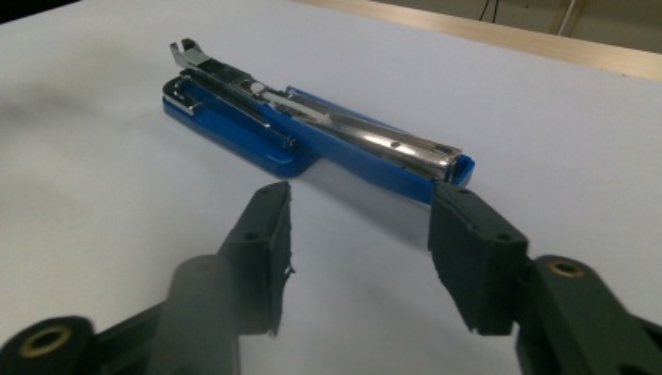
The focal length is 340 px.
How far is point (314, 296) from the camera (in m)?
0.140
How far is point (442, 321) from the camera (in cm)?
12.9
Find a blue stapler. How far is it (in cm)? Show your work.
Position in the image: (283, 128)
Edge pixels: (294, 176), (324, 101)
Size in pixels = √((324 - 294)² + (176 - 101)²) = 81 px
Real size ≈ 4.4 cm
Distance from the camera = focal length · real size / size in pixels = 340 · 4.4 / 81 = 18.5 cm
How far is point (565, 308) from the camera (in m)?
0.056
